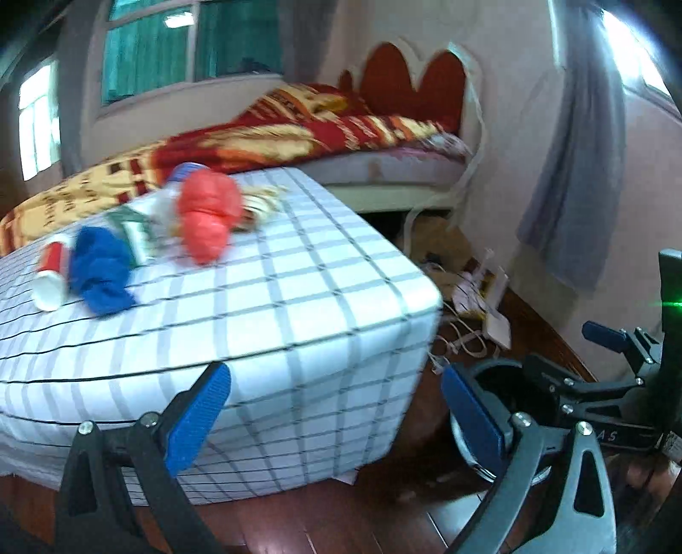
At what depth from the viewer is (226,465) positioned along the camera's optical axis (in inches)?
9.59

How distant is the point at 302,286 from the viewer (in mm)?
213

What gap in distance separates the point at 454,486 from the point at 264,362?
0.542 m

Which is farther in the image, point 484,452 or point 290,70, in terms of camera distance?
point 290,70

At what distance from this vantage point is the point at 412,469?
446 millimetres

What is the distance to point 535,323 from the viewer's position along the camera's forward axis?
73.3cm

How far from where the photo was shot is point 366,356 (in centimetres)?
19.6

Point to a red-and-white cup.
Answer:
(50, 279)

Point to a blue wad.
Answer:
(102, 272)

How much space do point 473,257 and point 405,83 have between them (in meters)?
0.939

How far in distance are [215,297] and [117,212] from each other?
8.82 inches

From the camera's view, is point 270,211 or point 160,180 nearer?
point 270,211

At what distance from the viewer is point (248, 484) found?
28.6 centimetres

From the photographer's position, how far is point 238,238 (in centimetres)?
28.6

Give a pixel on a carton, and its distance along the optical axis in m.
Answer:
(136, 232), 0.219 m

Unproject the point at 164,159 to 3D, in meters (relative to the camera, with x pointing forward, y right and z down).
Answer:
(0.489, -0.420, -0.324)

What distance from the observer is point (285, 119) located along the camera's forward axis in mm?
955

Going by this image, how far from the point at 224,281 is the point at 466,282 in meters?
0.938

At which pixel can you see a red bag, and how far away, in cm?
(206, 215), 21.9 cm

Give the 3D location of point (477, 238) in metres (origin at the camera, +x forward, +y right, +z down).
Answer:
(0.961, 0.601, -0.215)

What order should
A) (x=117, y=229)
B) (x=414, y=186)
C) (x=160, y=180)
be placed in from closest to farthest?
(x=117, y=229) < (x=160, y=180) < (x=414, y=186)
